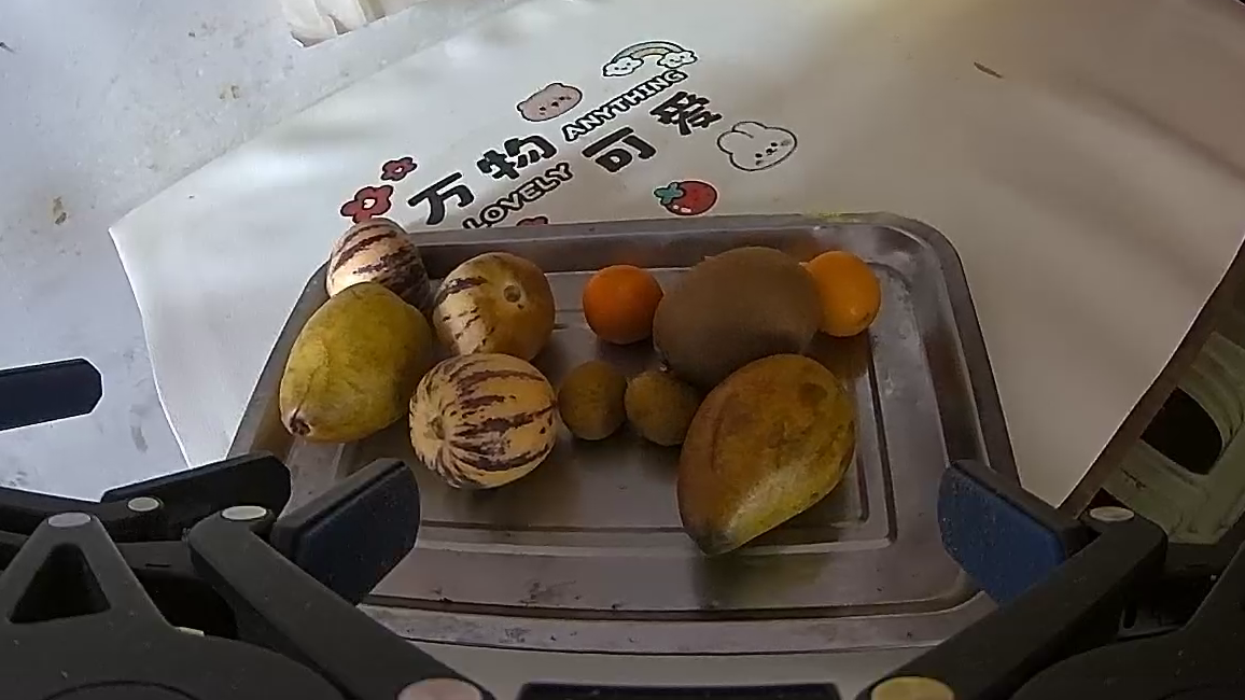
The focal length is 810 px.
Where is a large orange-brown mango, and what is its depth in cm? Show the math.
Location: (764, 448)
Edge pixels: (677, 501), (848, 391)
Size in pixels = √((848 - 677)² + (501 - 391)²) = 203 px
Real size ≈ 6.6 cm
Depth = focal length × real size / size in pixels = 810 × 6.6 / 203 = 26.3 cm
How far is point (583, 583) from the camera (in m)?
0.265
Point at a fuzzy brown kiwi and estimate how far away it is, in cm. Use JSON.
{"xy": [735, 316], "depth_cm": 28.7}
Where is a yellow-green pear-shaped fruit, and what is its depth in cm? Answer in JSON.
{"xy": [354, 359], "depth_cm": 28.6}
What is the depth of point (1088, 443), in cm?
28.4
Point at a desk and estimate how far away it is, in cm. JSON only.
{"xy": [1047, 136], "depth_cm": 41.0}
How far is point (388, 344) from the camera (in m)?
0.295
